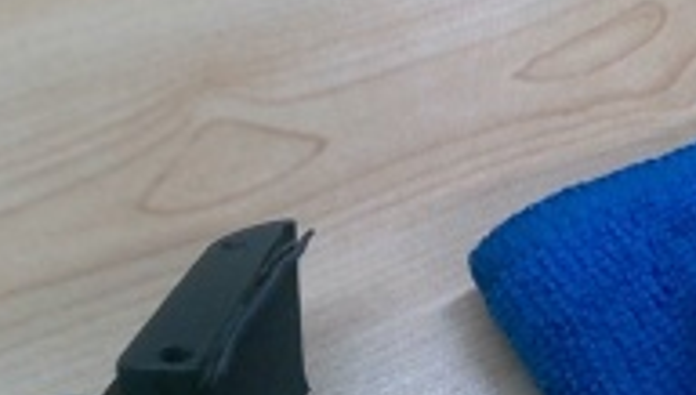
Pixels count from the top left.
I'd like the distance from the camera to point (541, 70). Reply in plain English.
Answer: Close to 14.3cm.
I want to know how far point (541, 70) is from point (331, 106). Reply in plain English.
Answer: The distance is about 4.0cm.
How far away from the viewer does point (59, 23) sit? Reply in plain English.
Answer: 14.6cm or so.
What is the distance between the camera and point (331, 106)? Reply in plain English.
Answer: Approximately 13.8cm.
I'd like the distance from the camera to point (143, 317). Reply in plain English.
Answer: It's roughly 11.9cm from the lens.
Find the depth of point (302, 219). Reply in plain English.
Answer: Around 12.7cm.
